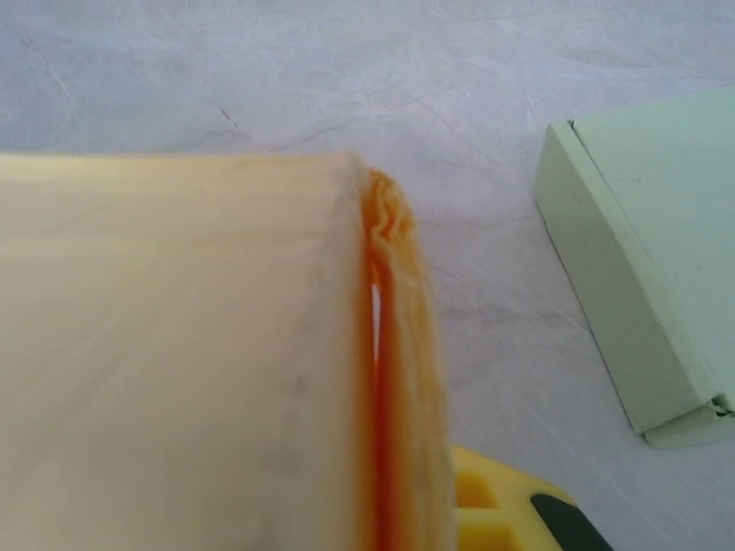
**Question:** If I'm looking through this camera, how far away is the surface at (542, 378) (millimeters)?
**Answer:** About 154mm from the camera.

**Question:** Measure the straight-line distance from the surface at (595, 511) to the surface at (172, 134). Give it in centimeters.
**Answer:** Around 25.1cm.

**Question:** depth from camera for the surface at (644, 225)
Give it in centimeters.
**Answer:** 13.0cm, roughly.

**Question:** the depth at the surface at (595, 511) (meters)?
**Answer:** Roughly 0.133m.

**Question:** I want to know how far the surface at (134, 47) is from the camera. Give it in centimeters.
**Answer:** I'd say 29.0cm.

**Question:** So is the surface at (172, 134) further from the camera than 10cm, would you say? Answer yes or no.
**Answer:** yes

